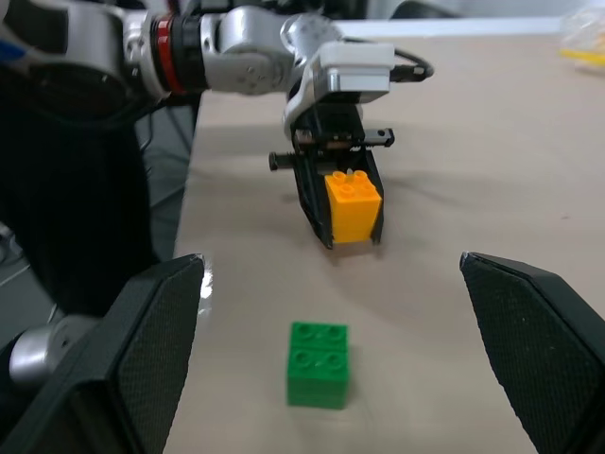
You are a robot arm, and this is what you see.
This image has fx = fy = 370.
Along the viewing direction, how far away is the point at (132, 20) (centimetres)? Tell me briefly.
The z-distance from the camera to the point at (132, 20) is 29.5 centimetres.

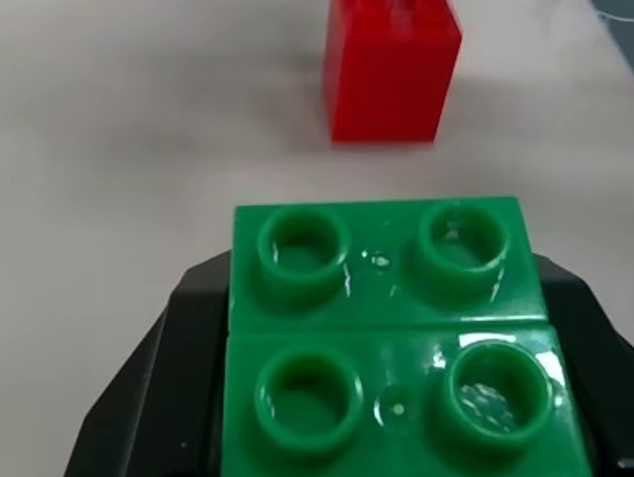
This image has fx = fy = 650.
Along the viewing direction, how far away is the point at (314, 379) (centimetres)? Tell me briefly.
The z-distance from the camera to the point at (314, 379) is 6.5 centimetres.

